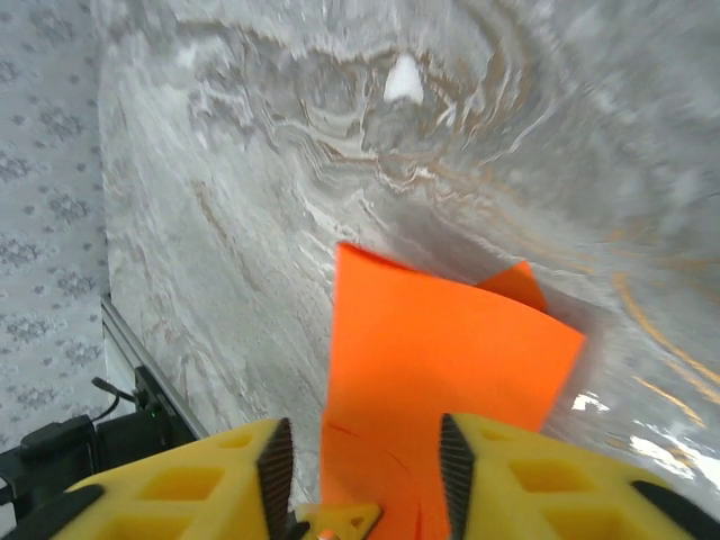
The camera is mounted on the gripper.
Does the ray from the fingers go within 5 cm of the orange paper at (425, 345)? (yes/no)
Yes.
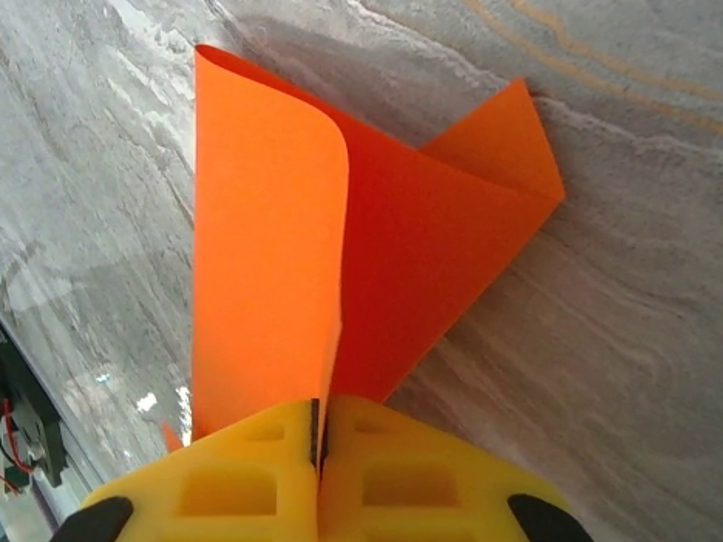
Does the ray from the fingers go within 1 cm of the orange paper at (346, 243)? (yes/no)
No.
